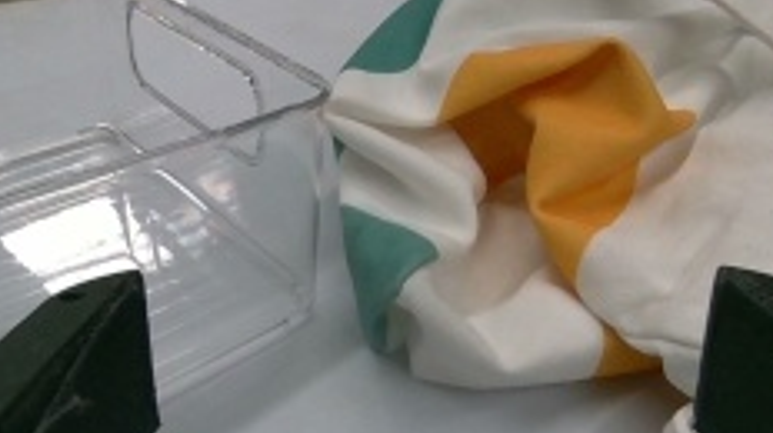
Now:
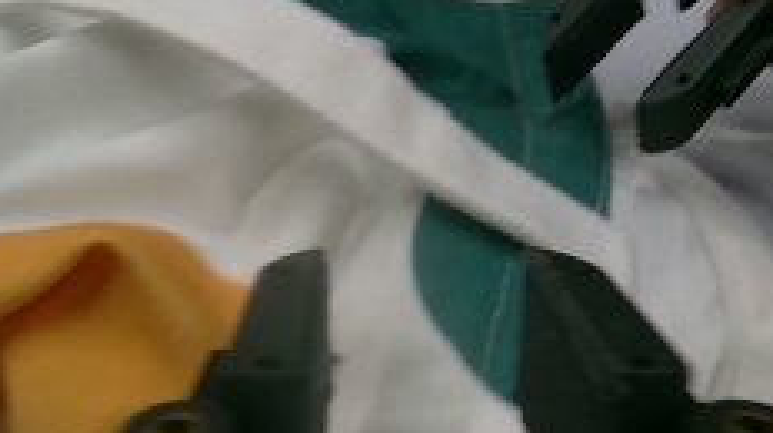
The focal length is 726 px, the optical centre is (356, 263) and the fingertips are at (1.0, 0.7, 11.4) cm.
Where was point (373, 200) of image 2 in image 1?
[739, 95]
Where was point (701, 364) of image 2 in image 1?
out of view
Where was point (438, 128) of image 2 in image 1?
out of view
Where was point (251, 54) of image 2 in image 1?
out of view
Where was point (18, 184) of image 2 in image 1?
[533, 30]
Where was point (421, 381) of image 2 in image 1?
out of view
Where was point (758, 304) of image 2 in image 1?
out of view
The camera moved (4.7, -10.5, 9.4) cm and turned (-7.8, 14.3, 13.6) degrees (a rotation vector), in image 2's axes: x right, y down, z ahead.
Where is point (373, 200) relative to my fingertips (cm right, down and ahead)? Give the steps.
Same point in image 1: (739, 95)
Lens distortion: small
Without the rotation = (739, 95) rotated by (7.8, -14.3, -13.6) degrees = (486, -56)
Disparity in y = -56 - 200 = -256 px
Pixels from centre = -56 - 263 = -319 px
Depth = (focal length * move down - pixels from centre * move ahead) / disparity = (726 * (-10.5) - (-319) * 9.4) / (-256) = (-7623 - (-2998.6)) / (-256) = -4624.4 / (-256) = 18.1 cm
Right of the camera = (x - centre x) * depth / focal length = (373 - 356) * 18.1 / 726 = 0.4 cm
Down from the camera = (y - centre y) * depth / focal length = (200 - 263) * 18.1 / 726 = -1.6 cm
From the fingertips = (right, down, depth) - fingertips = (0.4, -1.6, 18.1) - (1.0, 0.7, 11.4) = (-0.6, -2.3, 6.7) cm
Between the fingers? no
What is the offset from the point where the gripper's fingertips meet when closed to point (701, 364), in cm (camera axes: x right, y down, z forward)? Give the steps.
Same point in image 1: out of view, so can't triangulate
Depth ~ 17.0 cm
Right of the camera = (x - centre x) * depth / focal length = (701 - 356) * 17.0 / 726 = 8.1 cm
Down from the camera = (y - centre y) * depth / focal length = (364 - 263) * 17.0 / 726 = 2.4 cm
From the fingertips = (right, down, depth) - fingertips = (8.1, 2.4, 17.0) - (1.0, 0.7, 11.4) = (7.1, 1.7, 5.6) cm
Between the fingers? no
